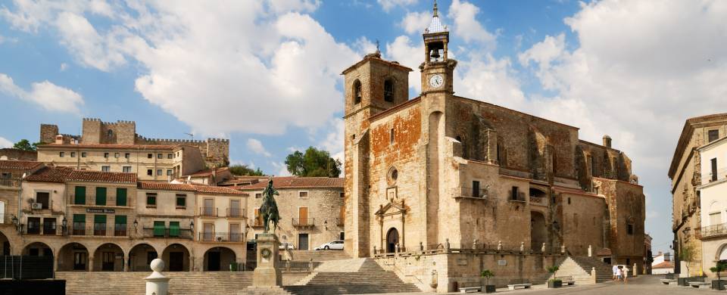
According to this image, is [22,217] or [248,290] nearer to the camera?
[248,290]

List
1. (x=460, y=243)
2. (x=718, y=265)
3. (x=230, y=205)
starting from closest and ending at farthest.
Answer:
(x=718, y=265)
(x=460, y=243)
(x=230, y=205)

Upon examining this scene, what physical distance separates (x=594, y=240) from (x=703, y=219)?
10.0 m

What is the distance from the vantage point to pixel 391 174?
48219mm

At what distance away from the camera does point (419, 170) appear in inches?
1779

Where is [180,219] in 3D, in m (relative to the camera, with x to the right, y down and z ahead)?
(-11.91, 4.71, 47.75)

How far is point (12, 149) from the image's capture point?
7750 centimetres

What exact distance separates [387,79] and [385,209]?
415 inches

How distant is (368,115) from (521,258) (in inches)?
596

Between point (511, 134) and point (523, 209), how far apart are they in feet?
22.6

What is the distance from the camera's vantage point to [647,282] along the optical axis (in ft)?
126

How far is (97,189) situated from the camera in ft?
150

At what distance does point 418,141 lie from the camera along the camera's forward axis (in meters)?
45.9

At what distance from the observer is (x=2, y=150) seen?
77.2 metres

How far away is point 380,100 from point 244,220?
12.7m

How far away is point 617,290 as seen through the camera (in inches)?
1257

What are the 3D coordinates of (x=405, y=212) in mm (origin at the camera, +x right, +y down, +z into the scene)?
(2648, 4128, 46219)

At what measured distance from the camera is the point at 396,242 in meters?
47.2

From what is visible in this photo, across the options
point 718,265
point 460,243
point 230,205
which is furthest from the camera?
point 230,205

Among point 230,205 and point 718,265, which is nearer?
point 718,265

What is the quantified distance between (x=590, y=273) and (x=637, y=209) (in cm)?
1331

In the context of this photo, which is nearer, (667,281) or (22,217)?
(667,281)

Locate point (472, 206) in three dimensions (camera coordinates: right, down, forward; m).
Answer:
(6.45, 3.46, 43.22)
